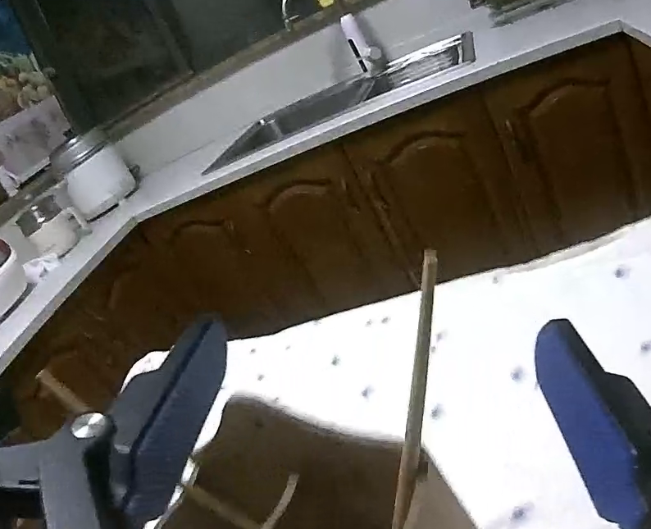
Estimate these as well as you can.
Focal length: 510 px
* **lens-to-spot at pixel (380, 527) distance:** 25.1 centimetres.
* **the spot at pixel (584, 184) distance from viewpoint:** 109.4 centimetres.
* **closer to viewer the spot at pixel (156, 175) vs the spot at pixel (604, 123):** The spot at pixel (604, 123).
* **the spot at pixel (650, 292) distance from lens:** 35.8 centimetres.
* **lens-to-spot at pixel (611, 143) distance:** 101.9 centimetres.
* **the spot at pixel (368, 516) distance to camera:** 24.6 centimetres.
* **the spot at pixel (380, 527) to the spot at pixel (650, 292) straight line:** 28.7 centimetres.
